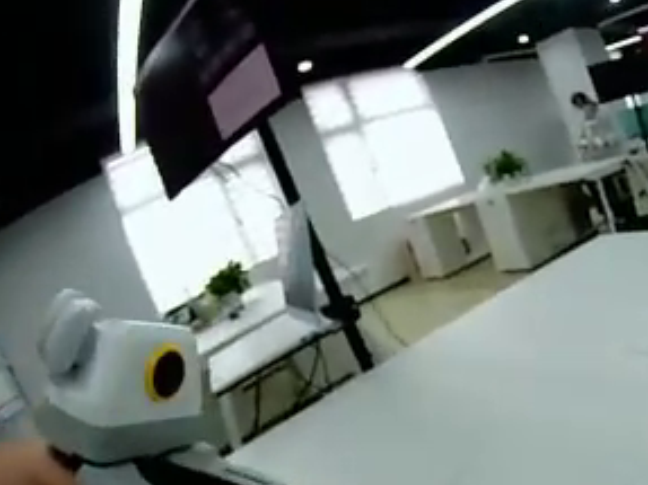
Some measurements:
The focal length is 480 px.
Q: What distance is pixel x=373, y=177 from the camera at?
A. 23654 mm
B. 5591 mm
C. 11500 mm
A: B. 5591 mm
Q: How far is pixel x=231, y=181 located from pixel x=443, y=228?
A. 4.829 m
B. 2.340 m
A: B. 2.340 m
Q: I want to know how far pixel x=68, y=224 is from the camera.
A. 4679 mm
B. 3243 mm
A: A. 4679 mm
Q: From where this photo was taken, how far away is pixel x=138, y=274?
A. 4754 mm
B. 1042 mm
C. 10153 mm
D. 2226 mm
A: A. 4754 mm
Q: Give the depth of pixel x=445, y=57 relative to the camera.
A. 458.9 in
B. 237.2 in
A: B. 237.2 in
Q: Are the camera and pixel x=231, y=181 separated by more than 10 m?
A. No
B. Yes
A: A. No
